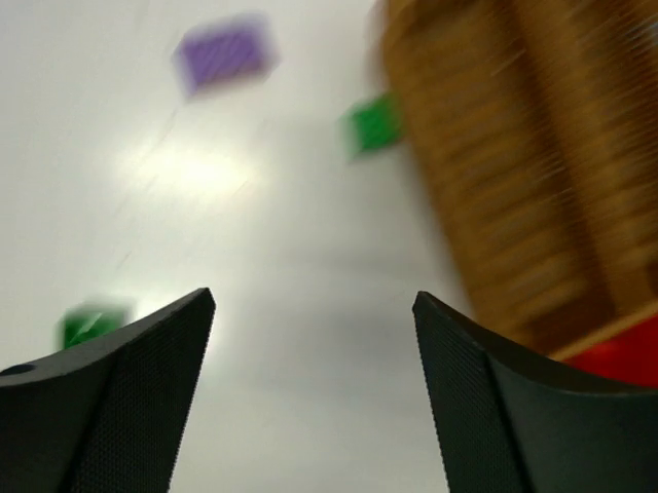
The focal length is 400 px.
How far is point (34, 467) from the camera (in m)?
0.06
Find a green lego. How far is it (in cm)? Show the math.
Pixel: (375, 125)
Opposite edges: (367, 103), (382, 147)
Apparent span = sqrt((382 - 367)^2 + (147 - 103)^2) = 46 px
Physical span: about 3.3 cm
Distance from the camera = focal length * physical span / apparent span = 400 * 3.3 / 46 = 28.7 cm
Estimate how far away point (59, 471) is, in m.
0.07
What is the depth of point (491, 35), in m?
0.29
